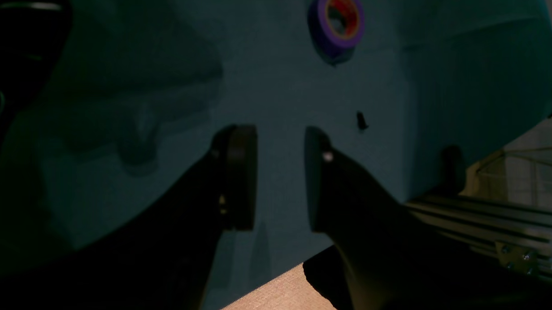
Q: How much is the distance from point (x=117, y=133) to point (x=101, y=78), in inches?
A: 1.2 in.
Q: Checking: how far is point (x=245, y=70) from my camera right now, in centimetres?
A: 18.0 cm.
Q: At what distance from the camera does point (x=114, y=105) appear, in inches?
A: 5.6 in.
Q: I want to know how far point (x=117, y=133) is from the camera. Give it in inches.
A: 5.6 in.
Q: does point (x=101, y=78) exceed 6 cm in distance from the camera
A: Yes.
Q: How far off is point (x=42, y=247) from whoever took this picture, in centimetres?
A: 12.9 cm.
